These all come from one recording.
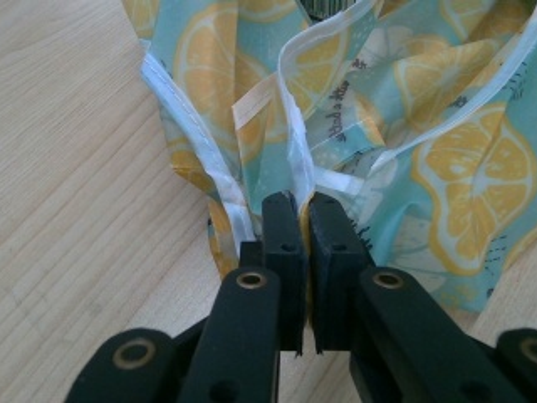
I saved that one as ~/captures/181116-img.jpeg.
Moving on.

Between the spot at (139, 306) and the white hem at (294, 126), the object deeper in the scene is the spot at (139, 306).
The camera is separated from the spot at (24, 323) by 148 mm.
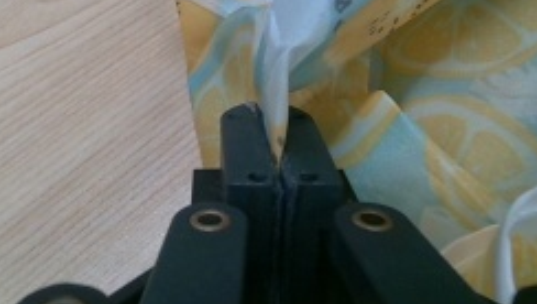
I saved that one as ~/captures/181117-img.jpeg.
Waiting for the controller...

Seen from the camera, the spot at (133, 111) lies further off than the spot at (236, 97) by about 23 mm.
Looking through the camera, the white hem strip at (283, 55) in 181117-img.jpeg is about 91 mm away.
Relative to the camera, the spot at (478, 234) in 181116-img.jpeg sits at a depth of 110 mm.
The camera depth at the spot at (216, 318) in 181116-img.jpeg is 61 mm.
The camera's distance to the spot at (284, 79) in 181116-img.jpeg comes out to 132 mm.
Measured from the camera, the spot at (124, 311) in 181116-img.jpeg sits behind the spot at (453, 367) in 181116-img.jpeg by 94 mm.
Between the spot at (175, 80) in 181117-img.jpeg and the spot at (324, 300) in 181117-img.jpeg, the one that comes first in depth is the spot at (324, 300) in 181117-img.jpeg.
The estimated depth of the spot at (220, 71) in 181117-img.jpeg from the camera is 121 mm.
